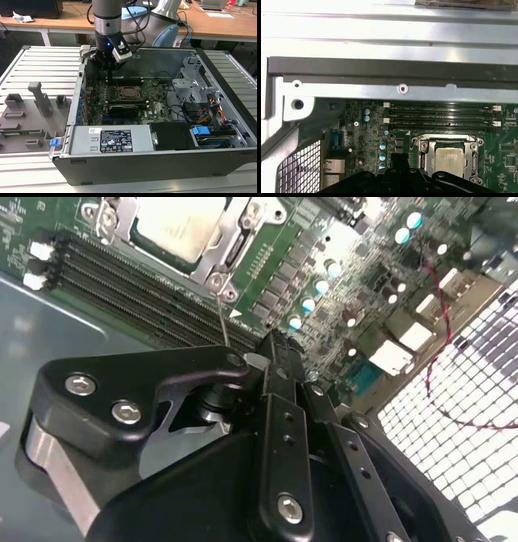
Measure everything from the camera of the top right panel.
[request] Camera-to-chip at x=449, y=158 range? I need it in mm.
[reply] 215 mm, roughly.
[request] How far is the chip at x=449, y=158 from point x=436, y=64? I need it in mm.
[reply] I get 182 mm.
[request] Report the point-to-point distance between point x=431, y=72 and point x=302, y=131. I need it in mm.
[reply] ~86 mm
[request] Taking depth into account, what's the distance between point x=384, y=30 and point x=414, y=71? I need it in mm.
[reply] Straight line: 200 mm.
[request] For this image, determine the depth of point x=384, y=30. I need it in mm.
[reply] I'd say 250 mm.
[request] Find the depth of point x=371, y=178. I need it in mm.
[reply] Somewhere near 105 mm.
[request] Length of the straight line joining point x=371, y=178 and point x=380, y=117? I need it in mm.
[reply] Looks like 114 mm.
